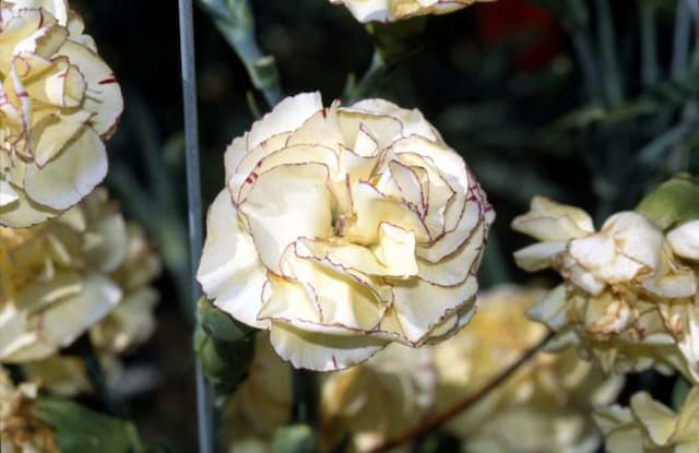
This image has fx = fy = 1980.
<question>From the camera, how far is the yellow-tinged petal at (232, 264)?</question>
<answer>16.9 inches</answer>
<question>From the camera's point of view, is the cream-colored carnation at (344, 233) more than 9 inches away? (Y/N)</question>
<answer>Y</answer>
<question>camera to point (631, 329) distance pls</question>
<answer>18.0 inches</answer>
